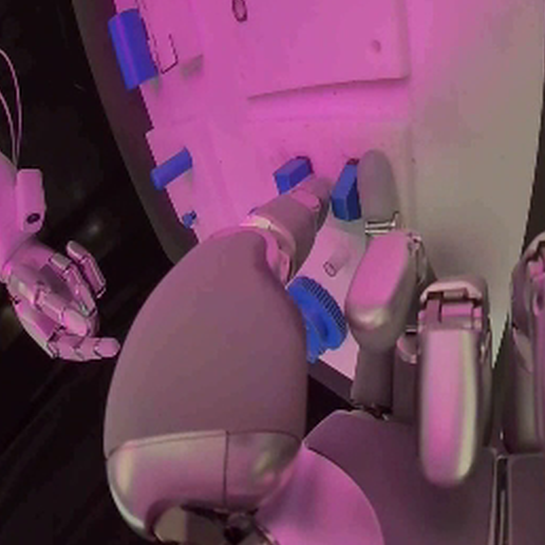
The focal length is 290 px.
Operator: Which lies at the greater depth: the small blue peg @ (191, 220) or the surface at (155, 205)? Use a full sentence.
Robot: Given the small blue peg @ (191, 220) and the surface at (155, 205), the farther one from the lens is the surface at (155, 205).
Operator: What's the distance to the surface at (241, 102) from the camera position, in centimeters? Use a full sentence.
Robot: In this image, the depth of the surface at (241, 102) is roughly 17.9 cm.
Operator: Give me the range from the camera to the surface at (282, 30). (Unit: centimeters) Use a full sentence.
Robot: In this image, the depth of the surface at (282, 30) is roughly 11.9 cm.
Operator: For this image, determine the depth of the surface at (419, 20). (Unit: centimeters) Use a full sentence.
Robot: The z-distance from the camera to the surface at (419, 20) is 7.9 cm.
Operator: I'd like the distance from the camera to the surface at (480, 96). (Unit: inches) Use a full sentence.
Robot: From the viewpoint of this photo, the surface at (480, 96) is 3.0 in away.
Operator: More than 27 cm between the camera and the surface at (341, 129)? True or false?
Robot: false
